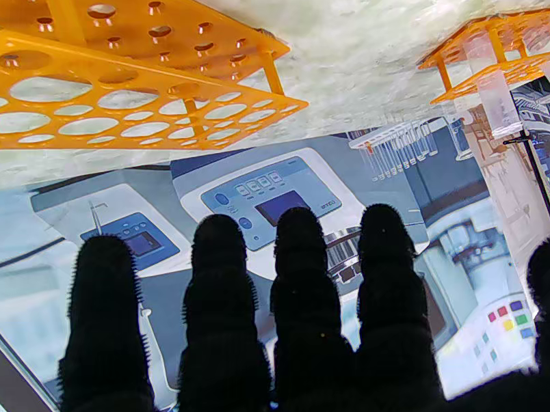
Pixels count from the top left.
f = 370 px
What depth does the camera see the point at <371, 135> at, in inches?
~43.3 in

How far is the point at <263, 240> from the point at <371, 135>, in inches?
~21.1 in

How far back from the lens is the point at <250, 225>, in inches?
~30.0 in

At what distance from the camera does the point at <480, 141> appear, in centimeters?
~134.7 cm

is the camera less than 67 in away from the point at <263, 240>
yes

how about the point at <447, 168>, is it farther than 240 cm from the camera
no

